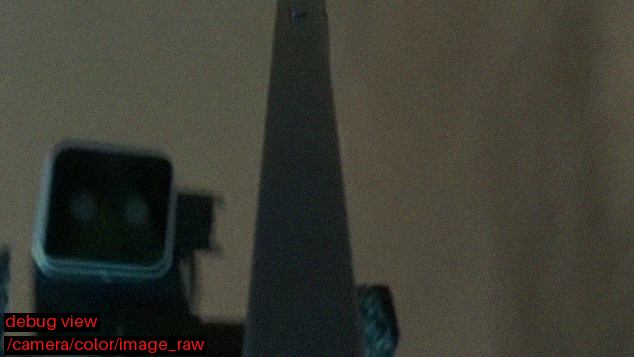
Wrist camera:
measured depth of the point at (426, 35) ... 495 millimeters
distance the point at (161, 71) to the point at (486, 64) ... 257 millimeters
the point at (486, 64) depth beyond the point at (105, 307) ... 171 millimeters
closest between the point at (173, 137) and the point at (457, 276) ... the point at (457, 276)
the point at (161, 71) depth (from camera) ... 579 millimeters
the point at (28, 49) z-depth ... 528 millimeters
